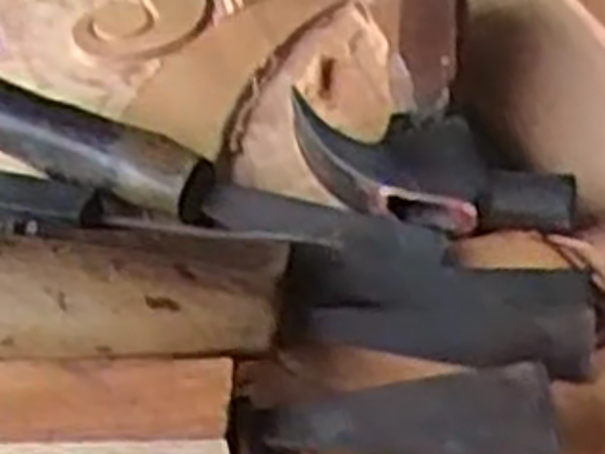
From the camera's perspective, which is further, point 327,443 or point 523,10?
point 523,10

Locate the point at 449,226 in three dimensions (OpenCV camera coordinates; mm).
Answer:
(52, 0, 479)

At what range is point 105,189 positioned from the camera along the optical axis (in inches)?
19.21

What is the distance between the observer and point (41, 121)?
1.614ft

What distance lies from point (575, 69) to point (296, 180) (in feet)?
0.385

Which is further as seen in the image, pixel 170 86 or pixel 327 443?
pixel 170 86

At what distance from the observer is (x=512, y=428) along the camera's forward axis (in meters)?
0.394

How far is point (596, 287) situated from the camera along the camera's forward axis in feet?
1.494

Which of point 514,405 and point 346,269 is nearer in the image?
point 514,405

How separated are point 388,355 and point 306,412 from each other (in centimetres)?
4.1

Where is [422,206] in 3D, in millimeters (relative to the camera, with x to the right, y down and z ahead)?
(42, -7, 478)

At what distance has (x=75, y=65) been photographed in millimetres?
571

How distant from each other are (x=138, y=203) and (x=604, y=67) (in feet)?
0.624

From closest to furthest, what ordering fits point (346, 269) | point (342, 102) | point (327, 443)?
point (327, 443) → point (346, 269) → point (342, 102)

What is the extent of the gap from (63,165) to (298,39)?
13.0cm

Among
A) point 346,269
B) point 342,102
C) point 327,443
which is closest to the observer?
point 327,443

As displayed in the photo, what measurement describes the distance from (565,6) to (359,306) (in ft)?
0.646

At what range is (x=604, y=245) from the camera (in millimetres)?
473

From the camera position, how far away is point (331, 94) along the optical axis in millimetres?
543

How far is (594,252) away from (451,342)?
0.076 meters

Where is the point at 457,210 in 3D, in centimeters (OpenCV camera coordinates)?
(5.4, -0.6, 47.3)

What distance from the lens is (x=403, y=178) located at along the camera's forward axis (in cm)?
47.4

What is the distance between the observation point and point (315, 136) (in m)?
0.488
